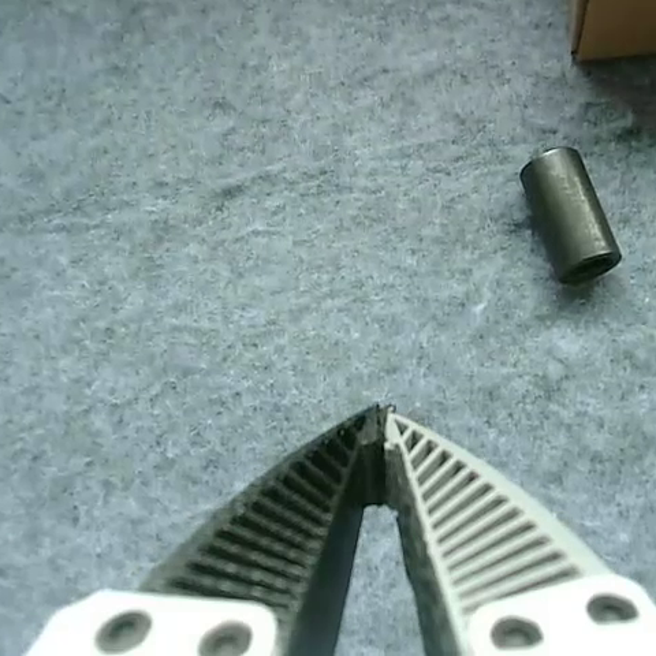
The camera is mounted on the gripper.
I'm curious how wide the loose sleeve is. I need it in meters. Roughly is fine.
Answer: 0.02m
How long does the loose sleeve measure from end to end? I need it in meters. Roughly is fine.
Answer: 0.04m
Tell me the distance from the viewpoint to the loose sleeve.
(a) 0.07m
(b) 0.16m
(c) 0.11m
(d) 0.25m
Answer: b
